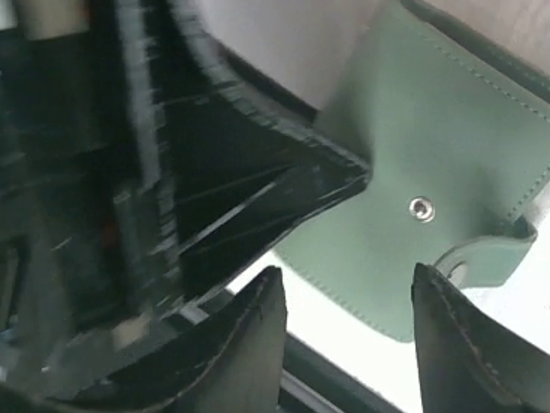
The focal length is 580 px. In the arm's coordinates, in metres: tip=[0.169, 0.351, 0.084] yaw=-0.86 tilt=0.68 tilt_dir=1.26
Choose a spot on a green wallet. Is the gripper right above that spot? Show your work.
Green wallet: pixel (464, 132)
Spot straight below the gripper: (419, 206)
Error right in the image ≈ 0.014 m
Error up in the image ≈ 0.027 m
Image right, in the arm's axes = (cos(yaw), sin(yaw)) = (cos(-0.86), sin(-0.86)) = (0.652, -0.758)
Image up, in the arm's axes = (-sin(yaw), cos(yaw)) = (0.758, 0.652)
Move = error right × image right + error up × image up = 0.014 × (0.652, -0.758) + 0.027 × (0.758, 0.652) = (0.030, 0.007) m
New position = tip + move = (0.169, 0.351) + (0.030, 0.007) = (0.199, 0.358) m
Length of the move = √(0.030² + 0.007²) = 0.031 m
Lined up (within 0.02 m)? 0.031 ≥ 0.02, so no
